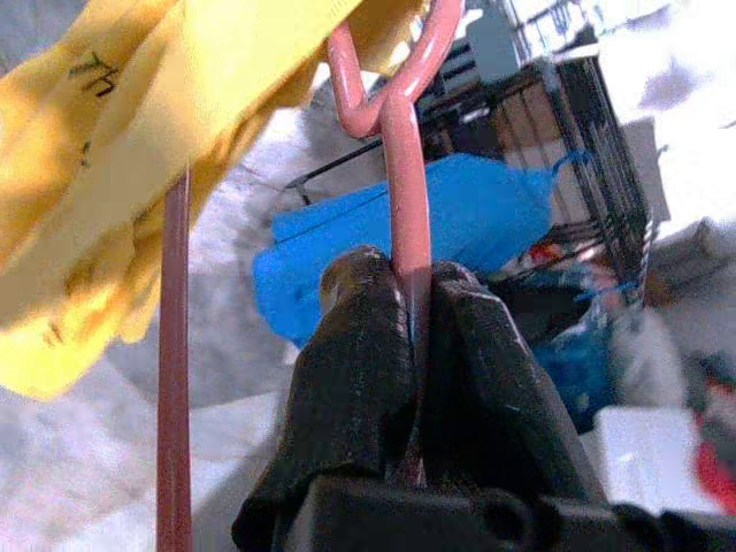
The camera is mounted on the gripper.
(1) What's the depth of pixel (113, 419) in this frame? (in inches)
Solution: 32.8 inches
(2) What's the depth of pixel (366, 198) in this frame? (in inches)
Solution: 31.1 inches
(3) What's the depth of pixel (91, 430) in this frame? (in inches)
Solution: 31.6 inches
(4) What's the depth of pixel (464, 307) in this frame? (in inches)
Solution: 2.9 inches
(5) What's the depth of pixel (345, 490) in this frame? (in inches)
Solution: 2.3 inches
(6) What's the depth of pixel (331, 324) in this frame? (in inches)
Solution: 2.7 inches
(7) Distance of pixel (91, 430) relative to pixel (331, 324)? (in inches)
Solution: 36.0 inches
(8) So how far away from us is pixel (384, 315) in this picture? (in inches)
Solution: 2.7 inches
